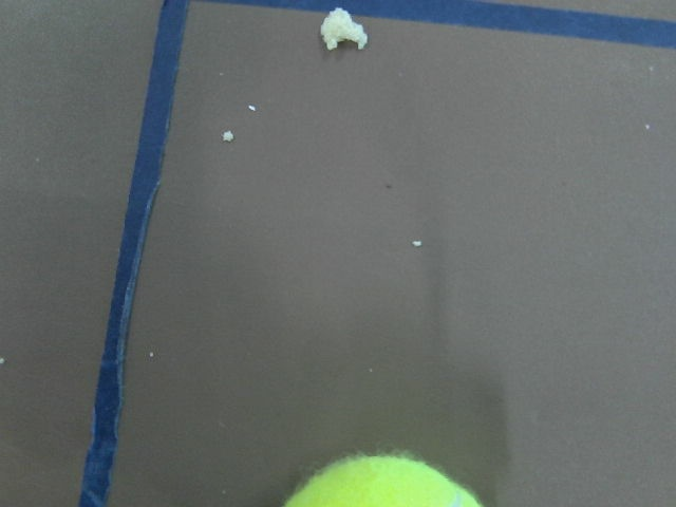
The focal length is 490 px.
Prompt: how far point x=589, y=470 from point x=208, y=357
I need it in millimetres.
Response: Around 131 millimetres.

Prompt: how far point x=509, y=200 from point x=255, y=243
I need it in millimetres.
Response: Around 88 millimetres.

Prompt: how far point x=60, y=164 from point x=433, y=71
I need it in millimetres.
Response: Around 136 millimetres.

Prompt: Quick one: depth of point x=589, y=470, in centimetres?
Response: Estimated at 15.9 centimetres.

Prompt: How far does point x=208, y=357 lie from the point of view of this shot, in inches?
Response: The depth is 6.5 inches.

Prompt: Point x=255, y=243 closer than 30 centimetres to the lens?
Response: Yes

